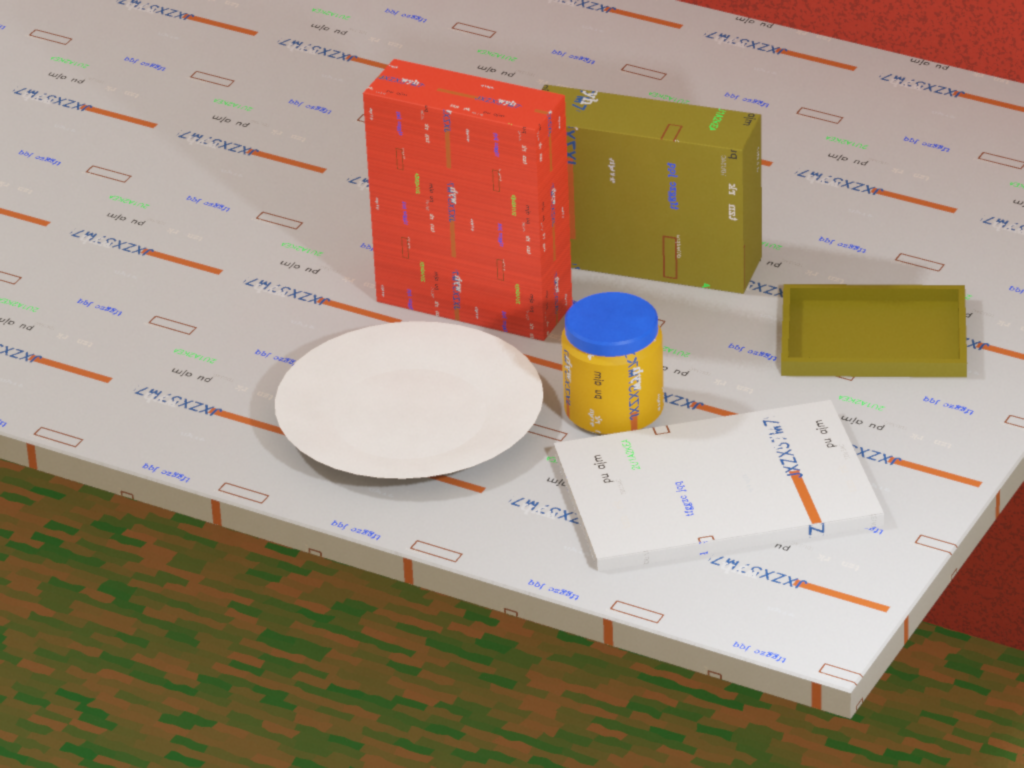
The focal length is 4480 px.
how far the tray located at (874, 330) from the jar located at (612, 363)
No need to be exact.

0.3 m

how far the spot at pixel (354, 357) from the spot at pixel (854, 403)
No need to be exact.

0.4 m

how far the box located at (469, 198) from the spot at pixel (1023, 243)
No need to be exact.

0.5 m

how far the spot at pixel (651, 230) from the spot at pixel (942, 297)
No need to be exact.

0.3 m

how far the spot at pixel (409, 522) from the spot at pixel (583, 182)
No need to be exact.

0.4 m

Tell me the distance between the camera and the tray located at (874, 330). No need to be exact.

3.9 m

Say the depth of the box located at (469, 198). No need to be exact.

3.8 m

